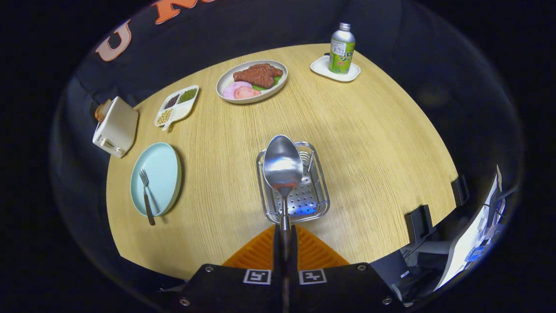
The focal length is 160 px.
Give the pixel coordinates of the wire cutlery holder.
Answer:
(318, 195)

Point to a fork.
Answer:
(146, 197)

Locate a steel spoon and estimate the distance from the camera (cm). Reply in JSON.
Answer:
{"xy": [282, 165], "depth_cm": 15.0}

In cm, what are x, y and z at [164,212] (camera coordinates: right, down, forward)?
(-26.0, 14.0, 28.0)

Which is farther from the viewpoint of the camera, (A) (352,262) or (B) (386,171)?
(B) (386,171)

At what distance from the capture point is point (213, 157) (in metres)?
0.34

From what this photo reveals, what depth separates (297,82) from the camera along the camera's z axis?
389 mm

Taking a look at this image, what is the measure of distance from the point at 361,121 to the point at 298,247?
31.8 cm

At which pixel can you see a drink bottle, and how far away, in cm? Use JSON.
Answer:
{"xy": [341, 49], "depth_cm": 28.9}

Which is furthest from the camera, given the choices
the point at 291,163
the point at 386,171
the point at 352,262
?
the point at 386,171

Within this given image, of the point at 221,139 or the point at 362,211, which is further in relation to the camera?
the point at 221,139

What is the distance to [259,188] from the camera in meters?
0.29

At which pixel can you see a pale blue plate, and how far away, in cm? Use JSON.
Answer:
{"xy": [163, 167], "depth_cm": 33.6}

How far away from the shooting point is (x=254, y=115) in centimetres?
36.2

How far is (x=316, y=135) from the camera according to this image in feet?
1.04

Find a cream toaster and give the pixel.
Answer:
[115, 125]

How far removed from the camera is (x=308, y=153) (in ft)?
0.97

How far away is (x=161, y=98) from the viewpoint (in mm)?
515

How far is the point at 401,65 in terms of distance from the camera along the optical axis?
464mm

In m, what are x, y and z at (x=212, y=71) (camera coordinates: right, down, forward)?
(-0.259, -0.378, 0.514)

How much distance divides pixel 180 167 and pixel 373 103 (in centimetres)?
48.7

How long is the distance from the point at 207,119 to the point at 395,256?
0.87 m

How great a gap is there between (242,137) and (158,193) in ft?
0.88
